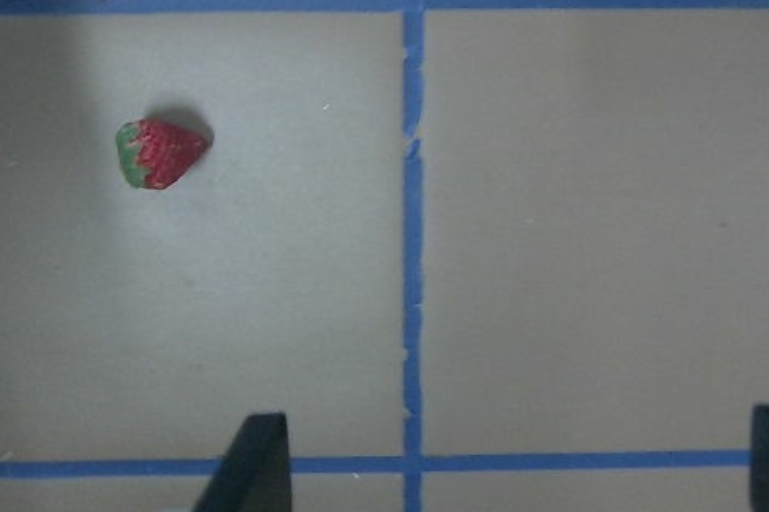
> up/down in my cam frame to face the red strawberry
up
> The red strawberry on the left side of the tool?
yes
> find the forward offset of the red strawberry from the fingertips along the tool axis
7.4 inches
